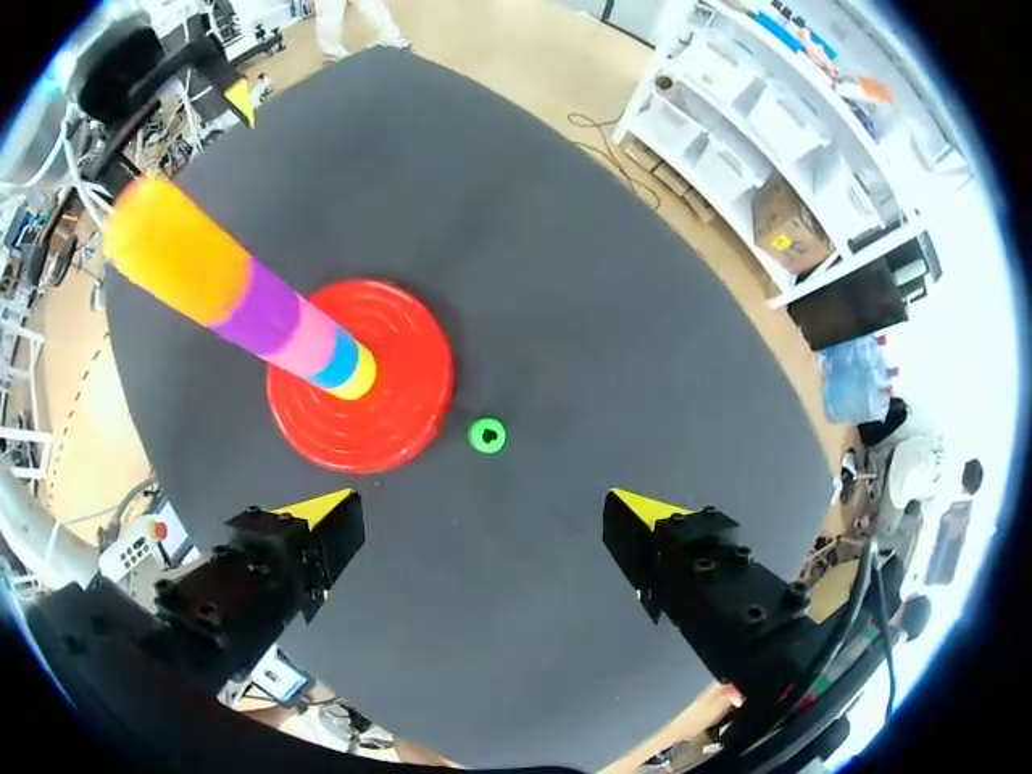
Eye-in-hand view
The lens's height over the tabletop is 29.3 cm.
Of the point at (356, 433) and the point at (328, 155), the point at (356, 433) is higher.
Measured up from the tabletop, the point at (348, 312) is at 2.2 cm.
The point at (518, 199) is 0.0 cm above the tabletop.
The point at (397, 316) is 2.2 cm above the tabletop.
